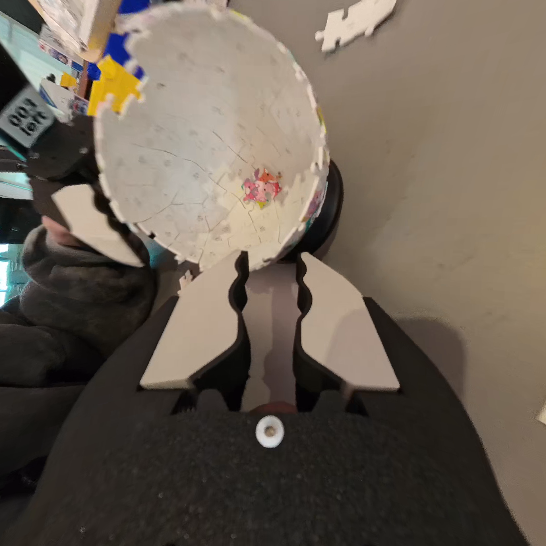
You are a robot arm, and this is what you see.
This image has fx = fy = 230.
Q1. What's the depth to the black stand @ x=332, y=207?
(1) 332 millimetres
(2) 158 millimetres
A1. (2) 158 millimetres

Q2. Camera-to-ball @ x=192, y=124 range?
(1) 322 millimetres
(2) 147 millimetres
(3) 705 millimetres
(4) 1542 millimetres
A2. (2) 147 millimetres

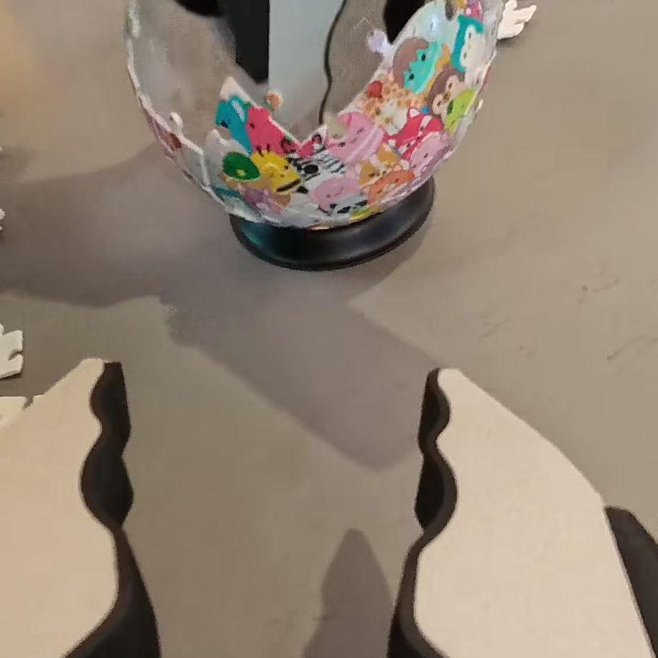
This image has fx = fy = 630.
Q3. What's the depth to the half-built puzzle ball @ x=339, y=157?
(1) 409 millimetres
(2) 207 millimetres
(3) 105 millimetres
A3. (2) 207 millimetres

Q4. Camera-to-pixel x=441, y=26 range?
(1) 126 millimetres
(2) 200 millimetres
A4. (2) 200 millimetres

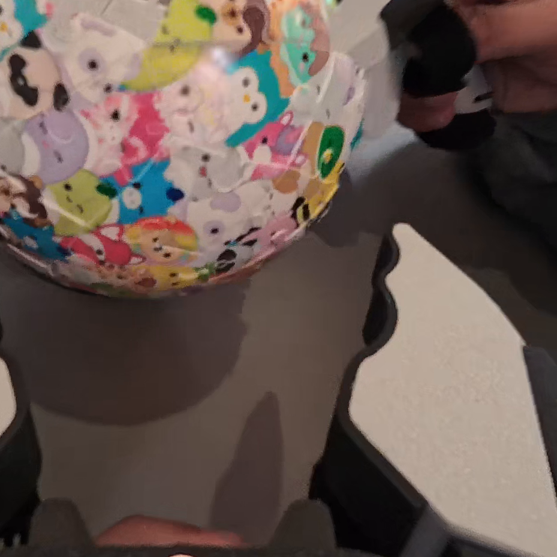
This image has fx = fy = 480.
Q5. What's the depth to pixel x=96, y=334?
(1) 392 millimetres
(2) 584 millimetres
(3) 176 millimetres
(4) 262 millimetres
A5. (3) 176 millimetres

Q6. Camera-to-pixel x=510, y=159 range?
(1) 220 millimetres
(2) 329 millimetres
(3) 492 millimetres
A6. (2) 329 millimetres

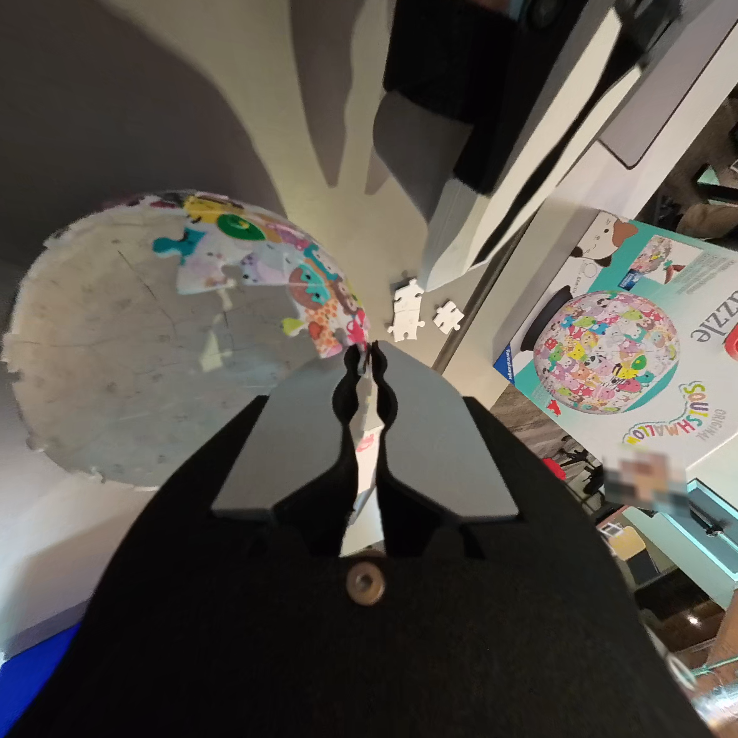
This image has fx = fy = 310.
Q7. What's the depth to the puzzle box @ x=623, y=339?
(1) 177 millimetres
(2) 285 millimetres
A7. (2) 285 millimetres

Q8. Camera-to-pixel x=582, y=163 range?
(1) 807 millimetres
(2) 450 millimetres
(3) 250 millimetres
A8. (3) 250 millimetres

